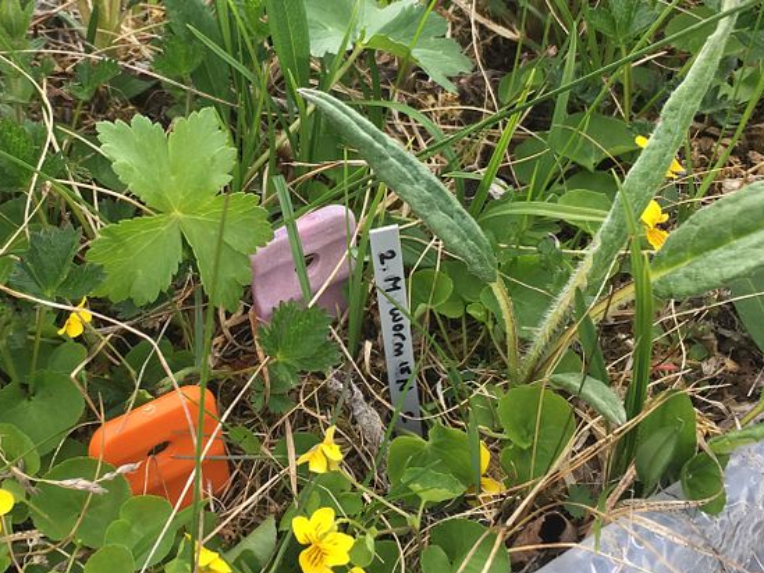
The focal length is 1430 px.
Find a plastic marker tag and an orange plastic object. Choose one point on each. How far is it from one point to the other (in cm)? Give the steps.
Plastic marker tag: at (394, 324), depth ≈ 46.3 cm
Orange plastic object: at (166, 445), depth ≈ 46.4 cm
Offset in the image plane ≈ 8.4 cm
Depth offset = 46.4 - 46.3 = 0.1 cm
Distance = √(offset in the image plane² + depth offset²) = √(8.4² + 0.1²) = 8.4 cm
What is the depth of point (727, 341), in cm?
51.6
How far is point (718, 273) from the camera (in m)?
0.427
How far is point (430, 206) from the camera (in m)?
0.435
